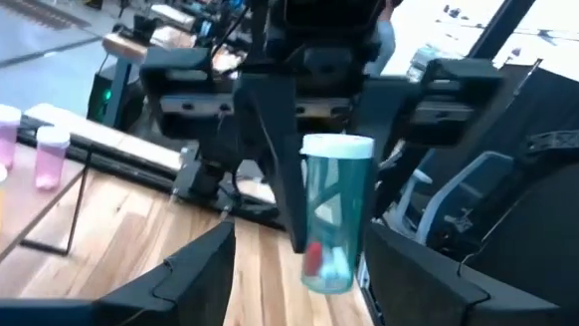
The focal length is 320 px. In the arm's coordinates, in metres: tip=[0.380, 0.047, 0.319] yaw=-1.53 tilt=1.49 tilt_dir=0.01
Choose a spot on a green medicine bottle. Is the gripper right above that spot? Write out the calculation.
Green medicine bottle: pixel (335, 215)
Going straight down, the gripper lands: below the image
Offset right in the image ~ 0.012 m
Offset up in the image ~ 0.016 m
Image right, in the arm's axes = (cos(yaw), sin(yaw)) = (cos(-1.53), sin(-1.53)) = (0.041, -0.999)
Image up, in the arm's axes = (-sin(yaw), cos(yaw)) = (0.999, 0.041)
Move = offset right * image right + offset up * image up = 0.012 * (0.041, -0.999) + 0.016 * (0.999, 0.041) = (0.016, -0.011) m
Target = tip + move = (0.380, 0.047) + (0.016, -0.011) = (0.396, 0.036) m
Length of the move = sqrt(0.016**2 + (-0.011)**2) = 0.019 m
Lined up (within 0.02 m)? 0.019 < 0.02, so yes
